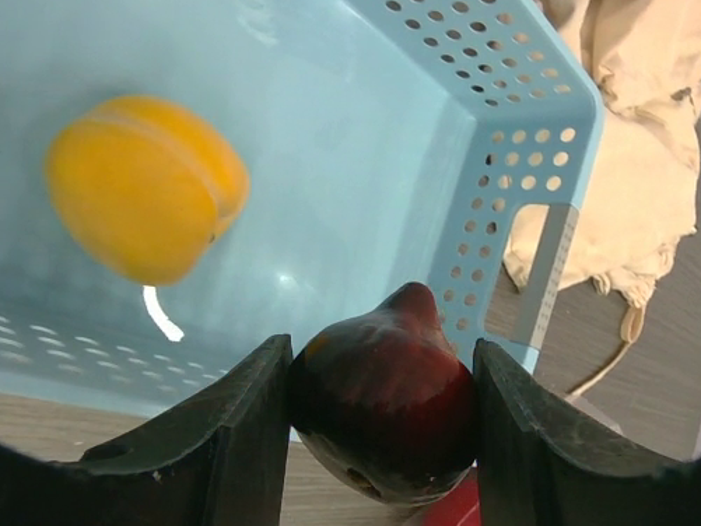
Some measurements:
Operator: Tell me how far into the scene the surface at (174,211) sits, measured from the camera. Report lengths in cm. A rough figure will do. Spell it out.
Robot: eighteen centimetres
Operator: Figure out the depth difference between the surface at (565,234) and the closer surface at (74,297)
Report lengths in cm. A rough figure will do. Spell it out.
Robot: seven centimetres
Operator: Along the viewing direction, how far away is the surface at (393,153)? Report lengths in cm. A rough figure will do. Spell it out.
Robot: thirty-one centimetres
